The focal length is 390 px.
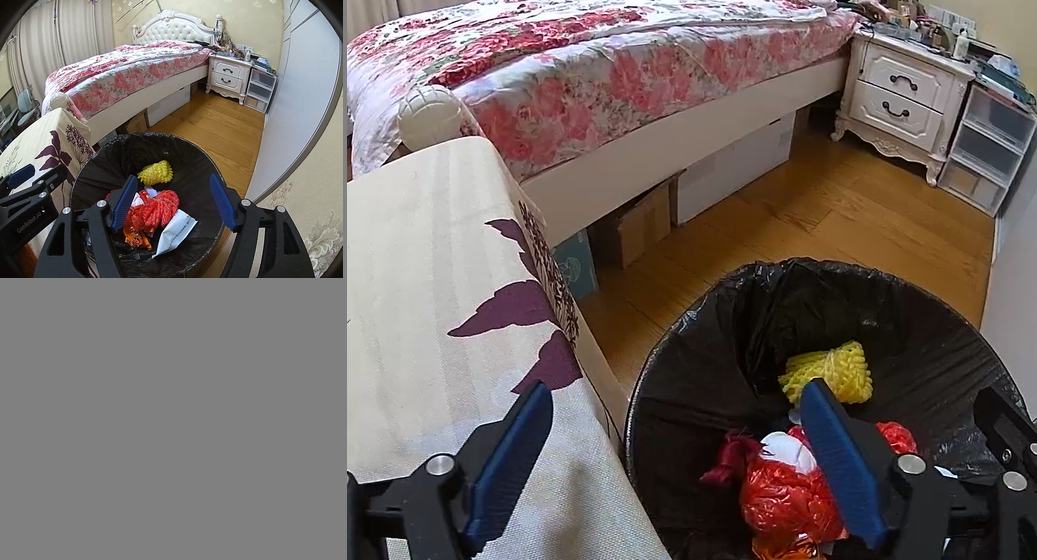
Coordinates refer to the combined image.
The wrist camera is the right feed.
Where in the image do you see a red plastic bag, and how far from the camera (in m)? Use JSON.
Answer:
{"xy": [785, 498], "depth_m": 0.208}

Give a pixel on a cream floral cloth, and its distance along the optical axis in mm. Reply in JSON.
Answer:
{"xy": [358, 319], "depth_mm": 147}

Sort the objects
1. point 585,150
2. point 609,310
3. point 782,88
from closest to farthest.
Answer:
1. point 585,150
2. point 609,310
3. point 782,88

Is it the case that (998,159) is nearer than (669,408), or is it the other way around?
(669,408)

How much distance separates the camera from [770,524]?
20.2 centimetres

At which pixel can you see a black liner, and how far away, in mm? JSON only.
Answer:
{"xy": [901, 313], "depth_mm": 280}

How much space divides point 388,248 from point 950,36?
206.6cm

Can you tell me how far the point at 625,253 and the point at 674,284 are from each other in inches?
5.97

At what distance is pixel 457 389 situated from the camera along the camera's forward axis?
0.132m

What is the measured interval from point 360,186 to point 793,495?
401 millimetres

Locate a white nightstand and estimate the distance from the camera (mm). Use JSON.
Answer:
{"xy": [901, 90], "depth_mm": 1324}

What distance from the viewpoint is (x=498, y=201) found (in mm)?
221

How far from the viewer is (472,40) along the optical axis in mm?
561

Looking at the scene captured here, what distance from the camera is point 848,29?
4.120 ft

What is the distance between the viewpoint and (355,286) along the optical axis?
0.162 meters

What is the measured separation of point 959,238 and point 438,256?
1.572m

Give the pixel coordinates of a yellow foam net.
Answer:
(842, 373)

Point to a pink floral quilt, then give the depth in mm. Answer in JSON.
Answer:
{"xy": [601, 52], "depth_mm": 596}

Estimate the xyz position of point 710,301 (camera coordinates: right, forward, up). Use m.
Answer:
(0.012, 0.255, -0.014)

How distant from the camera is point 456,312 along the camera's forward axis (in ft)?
0.516

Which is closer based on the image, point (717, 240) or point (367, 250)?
point (367, 250)

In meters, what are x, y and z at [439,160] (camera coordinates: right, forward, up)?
(-0.200, 0.258, 0.097)

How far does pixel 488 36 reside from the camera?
54.2 cm
